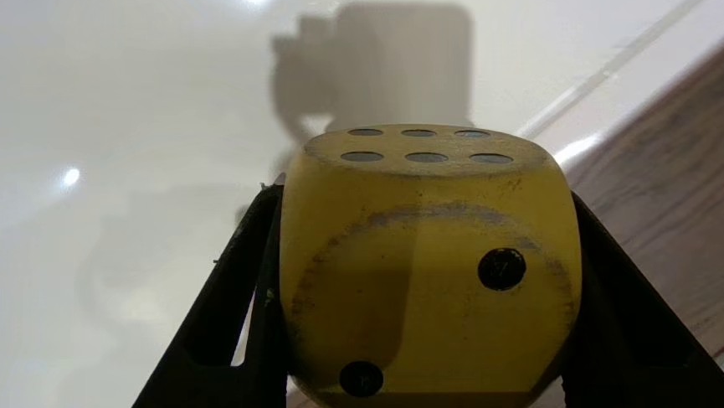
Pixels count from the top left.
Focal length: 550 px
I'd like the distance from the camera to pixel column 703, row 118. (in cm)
59.1 centimeters.
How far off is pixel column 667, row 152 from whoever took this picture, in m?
0.598 meters.
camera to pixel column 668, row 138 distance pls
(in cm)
59.4 centimeters.
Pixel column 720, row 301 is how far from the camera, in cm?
64.2 centimeters.
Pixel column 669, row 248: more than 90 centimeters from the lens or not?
No.
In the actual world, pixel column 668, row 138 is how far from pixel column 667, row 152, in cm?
1.5 centimeters.
